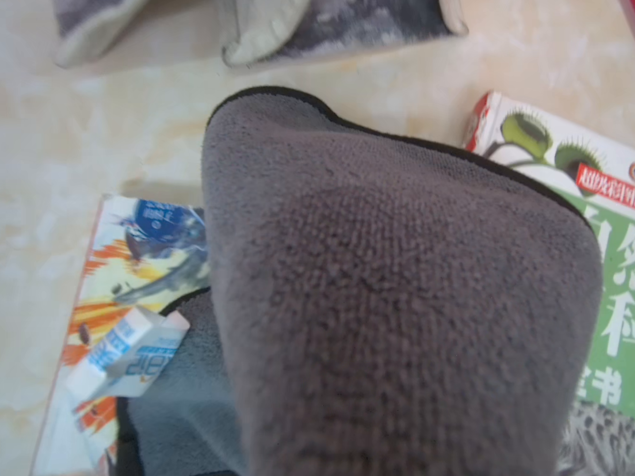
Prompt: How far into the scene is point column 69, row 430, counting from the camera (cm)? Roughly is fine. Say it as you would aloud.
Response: eighteen centimetres

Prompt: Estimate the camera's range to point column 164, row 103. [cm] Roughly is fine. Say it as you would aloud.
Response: twenty-one centimetres

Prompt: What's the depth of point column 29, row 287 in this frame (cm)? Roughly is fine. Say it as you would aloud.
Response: twenty-one centimetres

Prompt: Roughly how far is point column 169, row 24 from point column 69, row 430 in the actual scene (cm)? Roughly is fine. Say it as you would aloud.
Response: twenty-two centimetres

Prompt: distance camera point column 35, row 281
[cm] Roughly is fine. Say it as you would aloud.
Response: twenty-one centimetres

